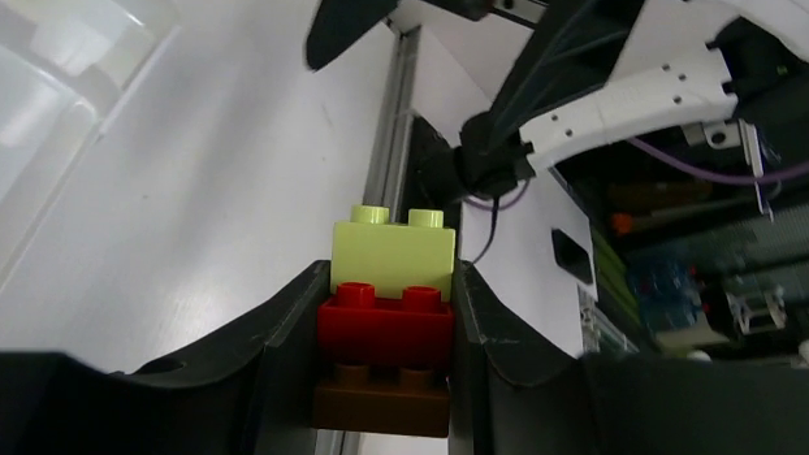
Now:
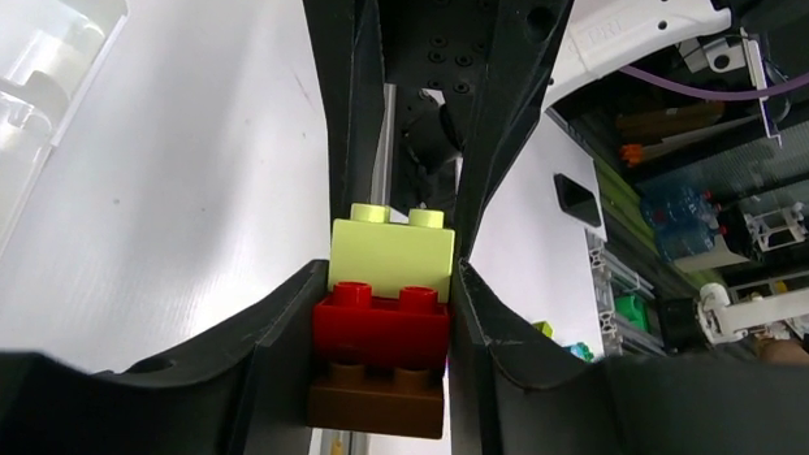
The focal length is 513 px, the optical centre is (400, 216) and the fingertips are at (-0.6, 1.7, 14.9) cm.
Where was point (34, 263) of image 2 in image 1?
[61, 247]
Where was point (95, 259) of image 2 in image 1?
[118, 251]
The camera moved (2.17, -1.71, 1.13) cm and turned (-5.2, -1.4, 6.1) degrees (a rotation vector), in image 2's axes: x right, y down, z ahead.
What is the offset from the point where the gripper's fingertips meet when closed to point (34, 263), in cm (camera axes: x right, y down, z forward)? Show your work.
In image 1: (61, 247)
Lens distortion: small
Without the rotation = (61, 247) rotated by (5.2, 1.4, -6.1) degrees = (83, 235)
Shift in x = 83 - 34 = 49 px
Pixels from centre = 83 - 400 = -317 px
Depth = (focal length × move right - pixels from centre × move ahead) / shift = (513 × 2.17 - (-317) × 1.13) / 49 = (1113.21 - (-358.21)) / 49 = 1471.42 / 49 = 30.0 cm
Right of the camera ≈ -21.7 cm
Down from the camera ≈ 2.8 cm
From the fingertips = (right, down, depth) - fingertips = (-21.7, 2.8, 30.0) - (-0.6, 1.7, 14.9) = (-21.1, 1.1, 15.1) cm
Would the fingertips close on that exact spot? no
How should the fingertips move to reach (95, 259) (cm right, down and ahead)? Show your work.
In image 1: (118, 251)
Lens distortion: small
Without the rotation = (118, 251) rotated by (5.2, 1.4, -6.1) degrees = (138, 233)
Shift in x = 138 - 95 = 43 px
Pixels from centre = 138 - 400 = -262 px
Depth = (focal length × move right - pixels from centre × move ahead) / shift = (513 × 2.17 - (-262) × 1.13) / 43 = (1113.21 - (-296.06)) / 43 = 1409.27 / 43 = 32.8 cm
Right of the camera ≈ -19.8 cm
Down from the camera ≈ 2.8 cm
From the fingertips = (right, down, depth) - fingertips = (-19.8, 2.8, 32.8) - (-0.6, 1.7, 14.9) = (-19.2, 1.1, 17.9) cm
Would the fingertips close on that exact spot? no
